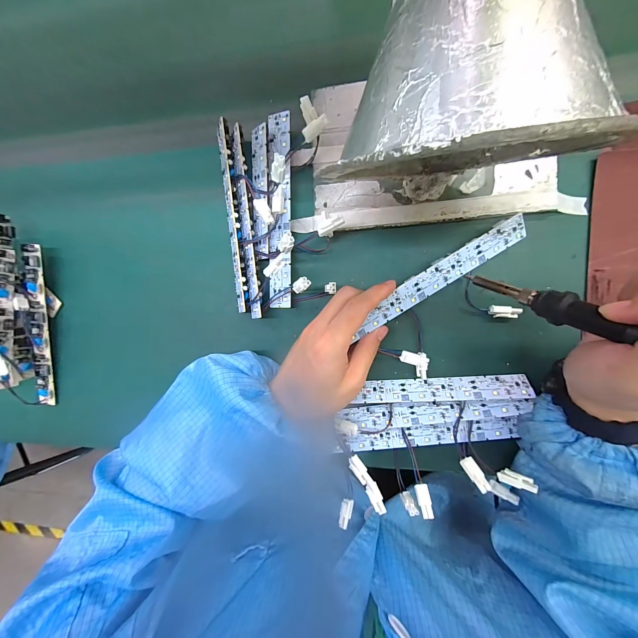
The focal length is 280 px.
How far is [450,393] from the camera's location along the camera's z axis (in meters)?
0.27

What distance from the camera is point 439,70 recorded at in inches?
4.74

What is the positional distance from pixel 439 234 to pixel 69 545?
1.527 ft

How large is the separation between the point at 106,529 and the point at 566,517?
39.5cm

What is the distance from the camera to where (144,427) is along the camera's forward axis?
0.28 meters

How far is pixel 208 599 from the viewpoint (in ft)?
0.80

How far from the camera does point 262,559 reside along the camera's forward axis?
0.920ft

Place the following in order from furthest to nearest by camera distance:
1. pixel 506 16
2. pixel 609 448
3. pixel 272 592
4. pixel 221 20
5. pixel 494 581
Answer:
pixel 221 20, pixel 494 581, pixel 272 592, pixel 609 448, pixel 506 16

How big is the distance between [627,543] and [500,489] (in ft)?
0.27

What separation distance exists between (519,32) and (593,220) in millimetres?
221

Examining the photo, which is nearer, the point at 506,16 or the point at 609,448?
the point at 506,16

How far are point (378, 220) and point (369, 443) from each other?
222 mm

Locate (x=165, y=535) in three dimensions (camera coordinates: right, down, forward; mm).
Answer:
(-137, 193, 253)

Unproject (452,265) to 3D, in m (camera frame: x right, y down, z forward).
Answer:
(0.120, -0.048, 0.255)

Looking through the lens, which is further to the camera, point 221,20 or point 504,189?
point 221,20

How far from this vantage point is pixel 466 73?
11.5 centimetres

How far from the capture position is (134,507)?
0.879 feet

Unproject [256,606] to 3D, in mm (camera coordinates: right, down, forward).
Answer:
(-50, 232, 229)

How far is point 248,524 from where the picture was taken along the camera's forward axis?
325 mm

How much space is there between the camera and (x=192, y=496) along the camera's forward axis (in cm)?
24.8

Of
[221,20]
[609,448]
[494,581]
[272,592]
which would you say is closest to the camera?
[609,448]

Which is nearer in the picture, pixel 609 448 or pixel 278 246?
pixel 609 448

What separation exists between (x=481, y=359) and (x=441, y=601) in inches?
8.29
